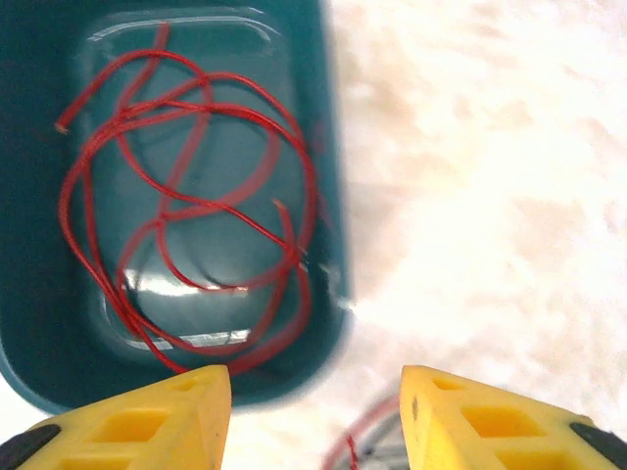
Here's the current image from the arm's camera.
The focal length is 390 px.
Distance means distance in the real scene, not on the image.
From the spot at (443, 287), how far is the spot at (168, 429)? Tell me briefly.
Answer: roughly 0.217 metres
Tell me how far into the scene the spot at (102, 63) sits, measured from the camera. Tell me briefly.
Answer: The spot at (102, 63) sits about 0.240 metres away.
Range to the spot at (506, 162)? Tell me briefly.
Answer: 0.259 metres.
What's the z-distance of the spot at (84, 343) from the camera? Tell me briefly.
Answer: I'd say 0.216 metres.
